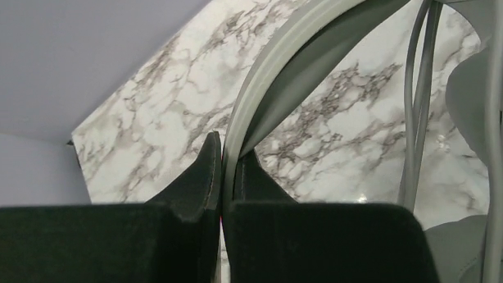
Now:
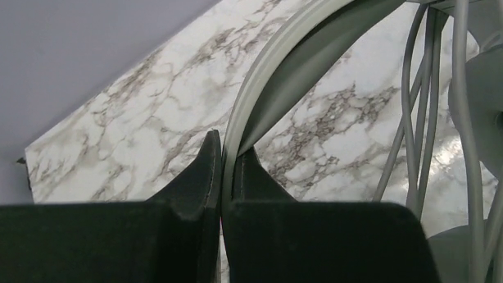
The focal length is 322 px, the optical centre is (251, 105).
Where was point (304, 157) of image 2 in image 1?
[310, 135]
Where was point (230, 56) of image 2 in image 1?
[241, 39]
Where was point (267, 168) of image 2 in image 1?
[277, 145]
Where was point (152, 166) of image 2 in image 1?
[178, 146]
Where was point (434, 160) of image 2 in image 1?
[431, 135]
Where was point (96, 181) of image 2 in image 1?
[132, 160]
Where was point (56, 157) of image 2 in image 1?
[98, 139]
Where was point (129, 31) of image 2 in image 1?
[147, 22]
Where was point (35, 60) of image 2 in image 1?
[68, 58]
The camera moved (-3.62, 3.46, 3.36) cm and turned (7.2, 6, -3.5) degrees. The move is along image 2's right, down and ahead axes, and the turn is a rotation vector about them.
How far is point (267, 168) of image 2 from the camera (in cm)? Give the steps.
Same point in image 1: (277, 145)
Lens distortion: small
Without the rotation = (277, 145) rotated by (-7.2, -6, 3.5) degrees = (240, 187)
Parallax in x = 240 − 267 = -27 px
Pixels from centre = 240 − 251 = -11 px
Depth = (focal length × move right − pixels from centre × move ahead) / parallax = (322 × (-3.62) − (-11) × 3.36) / (-27) = (-1165.64 − (-36.96)) / (-27) = -1128.68 / (-27) = 41.8 cm
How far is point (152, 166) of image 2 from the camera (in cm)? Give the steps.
Same point in image 1: (178, 146)
Lens distortion: small
Without the rotation = (178, 146) rotated by (-7.2, -6, 3.5) degrees = (135, 184)
Parallax in y = 184 − 166 = 18 px
Pixels from centre = 184 − 105 = 79 px
Depth = (focal length × move down − pixels from centre × move ahead) / parallax = (322 × 3.46 − 79 × 3.36) / 18 = (1114.12 − 265.44) / 18 = 848.68 / 18 = 47.1 cm
